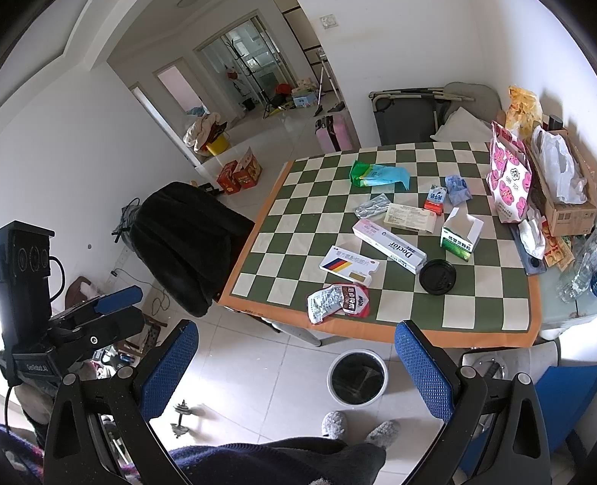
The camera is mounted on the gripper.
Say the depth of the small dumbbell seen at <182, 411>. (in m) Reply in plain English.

The distance between the lens and the small dumbbell seen at <182, 411> is 1.2 m.

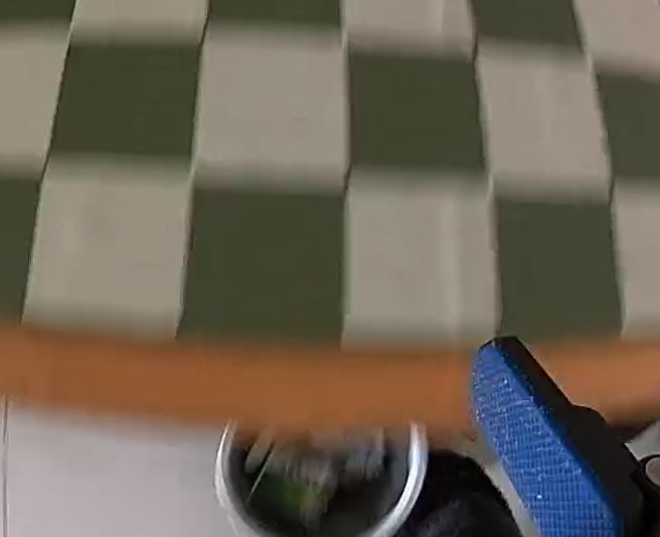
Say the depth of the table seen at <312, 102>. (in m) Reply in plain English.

The distance between the lens and the table seen at <312, 102> is 0.3 m.

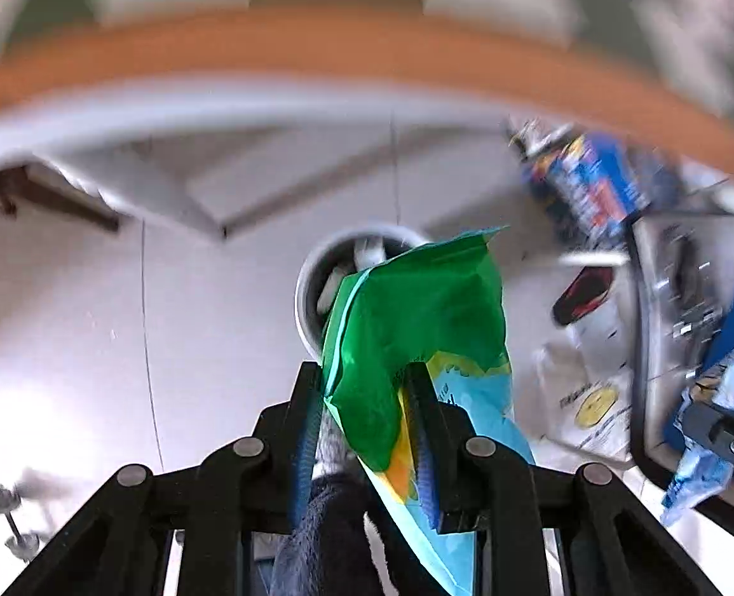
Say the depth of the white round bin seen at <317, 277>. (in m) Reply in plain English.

The distance between the lens and the white round bin seen at <317, 277> is 0.6 m.

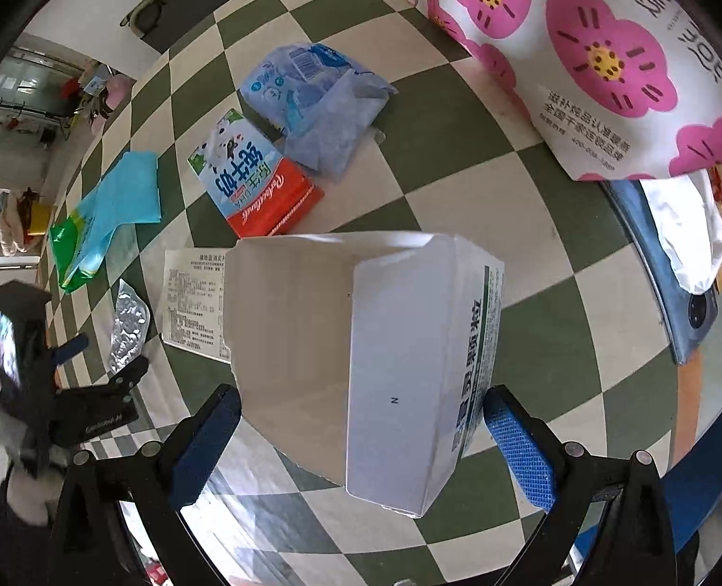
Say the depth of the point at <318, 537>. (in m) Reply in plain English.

The distance between the lens and the point at <318, 537> is 0.2 m.

